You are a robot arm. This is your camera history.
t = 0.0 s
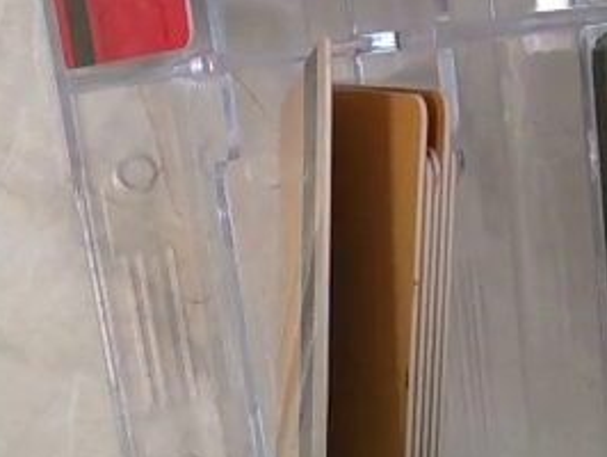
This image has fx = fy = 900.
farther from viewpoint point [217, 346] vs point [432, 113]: point [217, 346]
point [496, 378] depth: 188 millimeters
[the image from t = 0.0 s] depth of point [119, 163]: 172 millimeters
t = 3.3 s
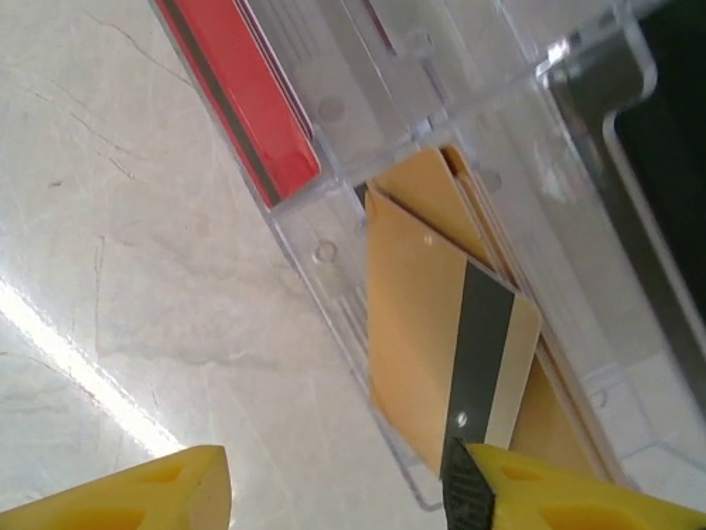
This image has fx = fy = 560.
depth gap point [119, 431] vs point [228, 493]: 105 millimeters
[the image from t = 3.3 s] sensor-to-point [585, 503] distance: 71 millimeters
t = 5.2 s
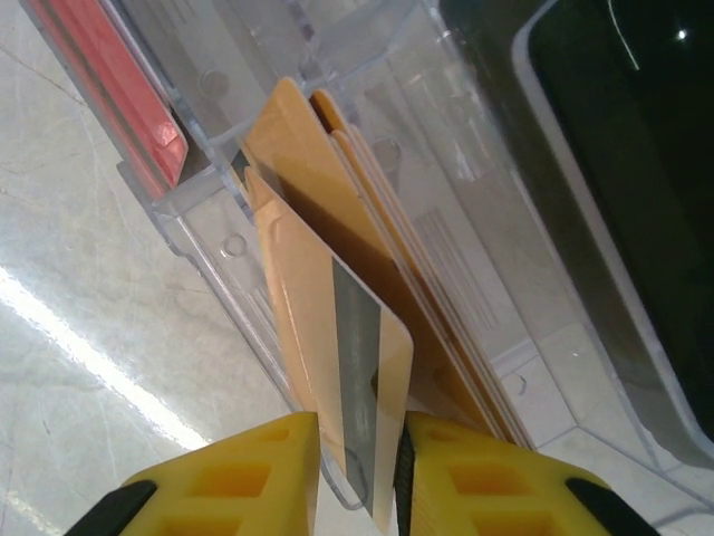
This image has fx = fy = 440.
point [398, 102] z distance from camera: 135 millimeters
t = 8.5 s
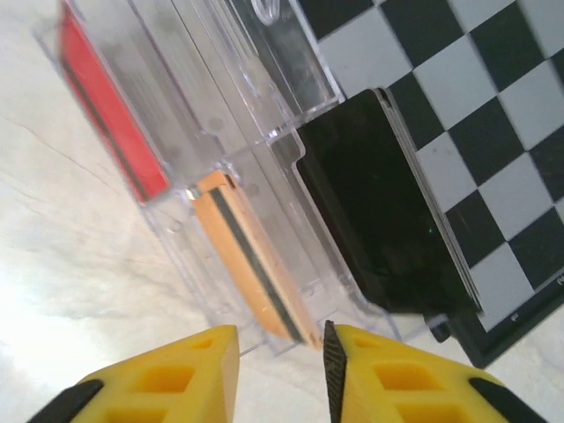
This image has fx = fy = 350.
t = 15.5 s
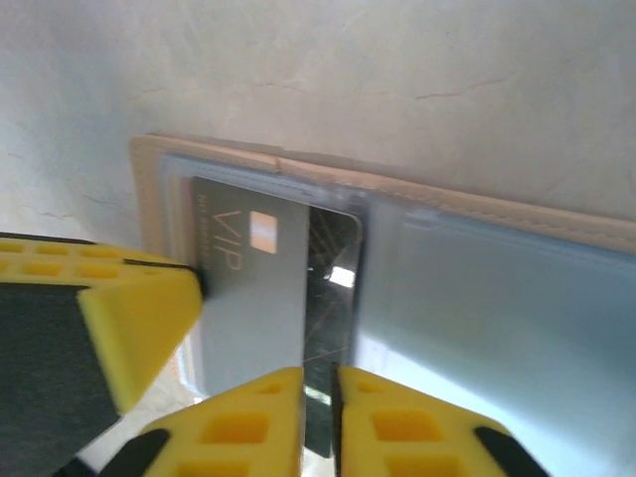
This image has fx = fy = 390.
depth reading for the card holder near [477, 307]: 91 millimeters
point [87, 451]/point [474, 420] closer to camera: point [474, 420]
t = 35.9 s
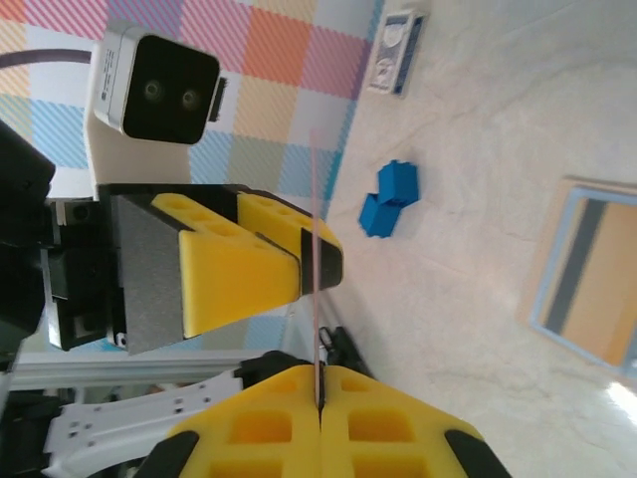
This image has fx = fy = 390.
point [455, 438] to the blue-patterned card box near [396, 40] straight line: 463 millimeters
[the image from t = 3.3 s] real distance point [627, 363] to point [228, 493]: 148 millimeters
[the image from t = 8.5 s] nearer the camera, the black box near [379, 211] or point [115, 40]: the black box near [379, 211]
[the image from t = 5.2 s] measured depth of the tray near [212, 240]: 138 millimeters
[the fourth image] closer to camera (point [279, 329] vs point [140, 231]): point [279, 329]
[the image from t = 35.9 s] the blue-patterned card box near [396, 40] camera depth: 439 millimeters
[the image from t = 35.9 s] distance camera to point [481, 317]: 315 millimeters
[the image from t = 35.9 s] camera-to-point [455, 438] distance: 60 millimeters
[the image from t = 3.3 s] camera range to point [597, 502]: 71 millimeters
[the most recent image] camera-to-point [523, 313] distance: 278 millimeters
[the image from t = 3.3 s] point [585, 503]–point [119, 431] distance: 173 millimeters
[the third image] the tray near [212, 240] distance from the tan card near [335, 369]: 76 millimeters
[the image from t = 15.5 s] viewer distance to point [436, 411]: 68 millimeters
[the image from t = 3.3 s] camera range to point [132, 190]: 185 millimeters
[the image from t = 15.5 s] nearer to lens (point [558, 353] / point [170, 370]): point [558, 353]
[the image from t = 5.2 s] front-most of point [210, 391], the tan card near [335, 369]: the tan card near [335, 369]
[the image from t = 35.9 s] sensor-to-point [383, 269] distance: 463 millimeters
